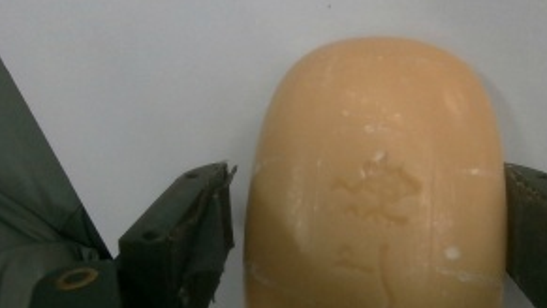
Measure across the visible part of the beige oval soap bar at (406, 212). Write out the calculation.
Actual size: about 5.2 cm
Endpoints: (249, 212), (504, 212)
Size in the image = 504 - 249 = 255 px
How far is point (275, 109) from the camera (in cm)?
8.6
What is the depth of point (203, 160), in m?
0.118
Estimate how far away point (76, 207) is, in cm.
23.4
